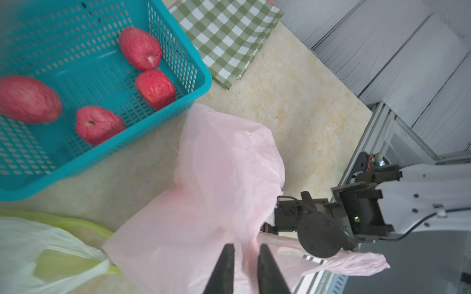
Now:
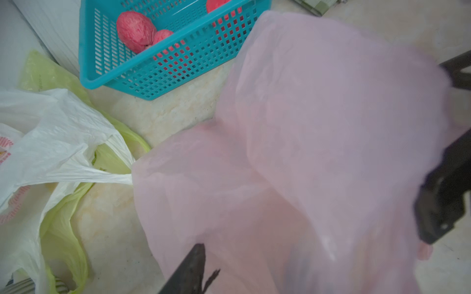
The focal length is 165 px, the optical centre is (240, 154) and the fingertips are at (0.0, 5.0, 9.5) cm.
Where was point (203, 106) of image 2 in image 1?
[151, 168]
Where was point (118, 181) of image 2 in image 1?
[89, 278]
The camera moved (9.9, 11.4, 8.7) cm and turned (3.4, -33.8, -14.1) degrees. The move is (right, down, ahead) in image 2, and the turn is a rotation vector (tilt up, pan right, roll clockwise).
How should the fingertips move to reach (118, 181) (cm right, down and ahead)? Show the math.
Match in image 1: (89, 278)
Lens distortion: small
With the camera's turn undone = (89, 278) rotated by (-3.4, 33.8, 14.1) degrees = (194, 234)
Parallax in x = 194 - 118 = 76 px
Pixels from centre = 194 - 240 = -46 px
Depth = (focal length × move right - pixels from centre × move ahead) / parallax = (165 × 9.9 - (-46) × 8.7) / 76 = (1633.5 - (-400.2)) / 76 = 2033.7 / 76 = 26.8 cm
Right of the camera ≈ -20.0 cm
Down from the camera ≈ 4.2 cm
From the fingertips = (right, down, depth) - fingertips = (-20.0, 4.2, 26.8) - (0.0, 5.0, 9.5) = (-20.0, -0.8, 17.3) cm
Between the fingers? no
